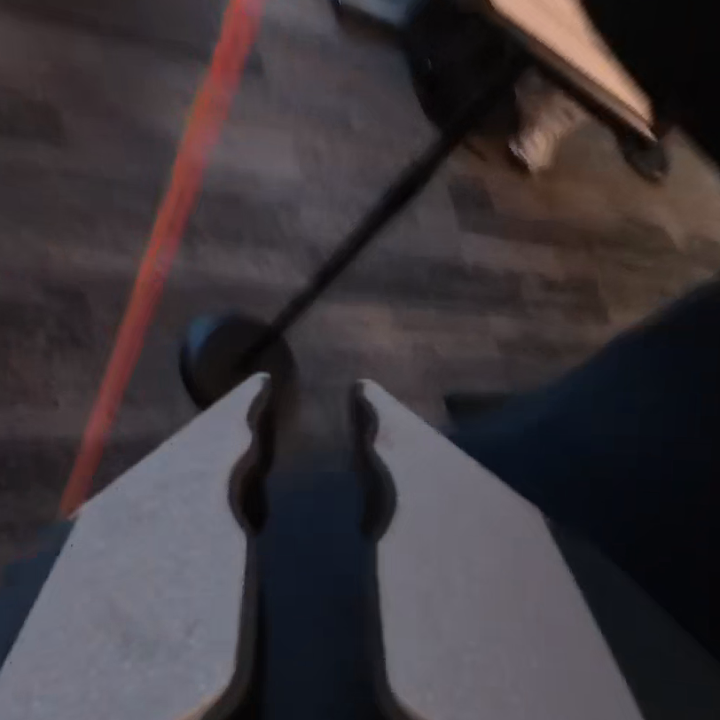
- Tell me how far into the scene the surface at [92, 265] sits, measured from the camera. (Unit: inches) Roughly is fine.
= 52
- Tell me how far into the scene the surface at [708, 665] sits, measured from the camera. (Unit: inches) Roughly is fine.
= 3
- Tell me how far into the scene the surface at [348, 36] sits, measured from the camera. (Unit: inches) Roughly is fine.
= 82
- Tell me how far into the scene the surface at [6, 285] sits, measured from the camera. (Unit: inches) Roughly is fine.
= 48
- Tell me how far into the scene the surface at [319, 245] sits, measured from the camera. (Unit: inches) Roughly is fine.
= 66
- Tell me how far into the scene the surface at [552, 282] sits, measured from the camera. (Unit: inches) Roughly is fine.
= 83
